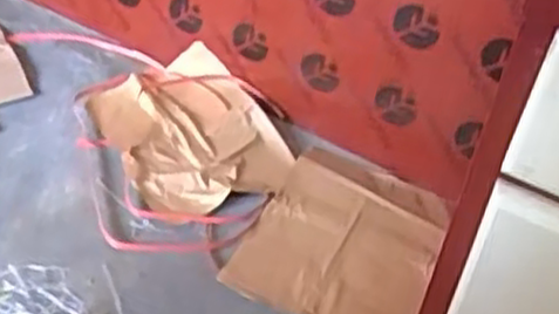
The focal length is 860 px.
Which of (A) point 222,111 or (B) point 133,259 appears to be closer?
(B) point 133,259

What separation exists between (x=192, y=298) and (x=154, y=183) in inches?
8.64

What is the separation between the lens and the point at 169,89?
60.17 inches

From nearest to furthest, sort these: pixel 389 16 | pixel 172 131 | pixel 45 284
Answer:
1. pixel 45 284
2. pixel 389 16
3. pixel 172 131

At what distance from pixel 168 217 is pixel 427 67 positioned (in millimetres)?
453

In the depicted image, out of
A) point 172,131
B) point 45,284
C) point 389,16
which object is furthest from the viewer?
point 172,131

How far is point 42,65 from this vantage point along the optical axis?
1539mm

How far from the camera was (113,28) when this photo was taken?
1634 millimetres

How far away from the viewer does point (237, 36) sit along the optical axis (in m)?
1.496

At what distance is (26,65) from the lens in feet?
5.070

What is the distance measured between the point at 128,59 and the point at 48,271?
21.23 inches

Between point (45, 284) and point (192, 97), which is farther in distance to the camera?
point (192, 97)

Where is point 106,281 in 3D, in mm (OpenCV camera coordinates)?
(-243, 175, 1192)

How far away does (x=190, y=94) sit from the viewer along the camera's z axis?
1.529 metres

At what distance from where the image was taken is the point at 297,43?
1.431m

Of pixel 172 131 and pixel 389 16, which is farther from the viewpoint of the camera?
pixel 172 131

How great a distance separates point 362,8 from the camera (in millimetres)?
1330

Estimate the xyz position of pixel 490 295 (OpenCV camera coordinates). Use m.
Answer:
(0.175, 0.116, 0.748)

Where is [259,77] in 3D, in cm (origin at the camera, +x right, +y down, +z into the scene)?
(-3.6, -13.9, 151.8)

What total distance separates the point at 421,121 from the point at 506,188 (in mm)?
670

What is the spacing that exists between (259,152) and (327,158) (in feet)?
0.529

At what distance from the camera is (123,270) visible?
4.110ft

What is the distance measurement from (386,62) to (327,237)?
0.284 metres
